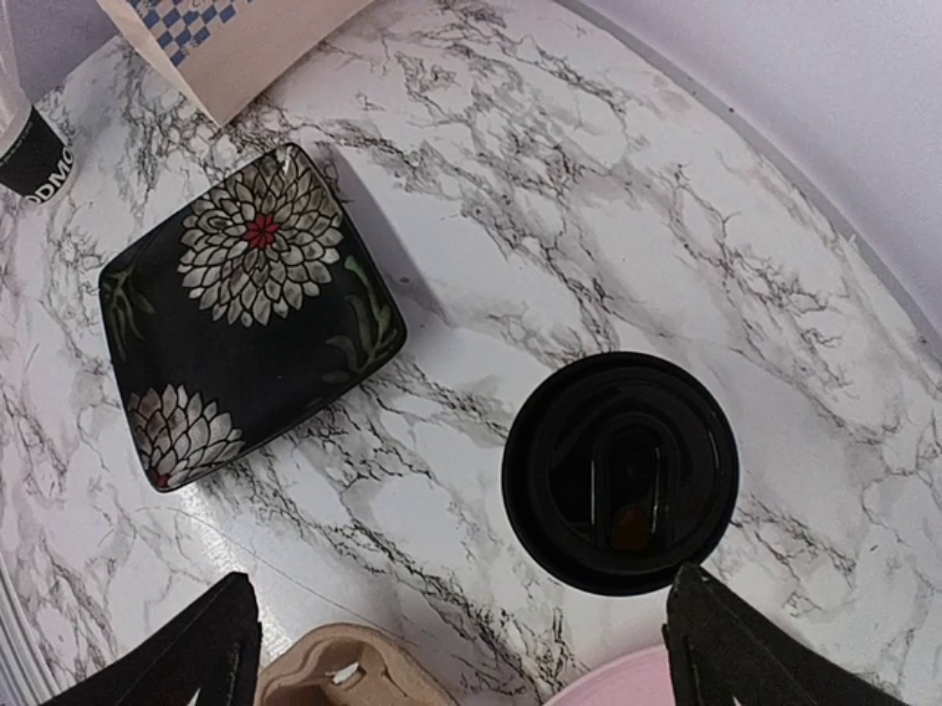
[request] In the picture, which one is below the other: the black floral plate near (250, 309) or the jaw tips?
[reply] The jaw tips
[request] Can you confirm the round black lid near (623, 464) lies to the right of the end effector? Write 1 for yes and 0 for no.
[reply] 1
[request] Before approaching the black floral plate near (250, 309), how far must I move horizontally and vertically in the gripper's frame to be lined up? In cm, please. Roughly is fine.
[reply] Left 14 centimeters / down 3 centimeters
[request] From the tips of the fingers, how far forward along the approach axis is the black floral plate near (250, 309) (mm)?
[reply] 235 millimeters
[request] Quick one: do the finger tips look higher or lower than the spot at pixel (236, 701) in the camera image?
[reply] Higher
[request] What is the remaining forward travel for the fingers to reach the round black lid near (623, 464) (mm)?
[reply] 66 millimeters
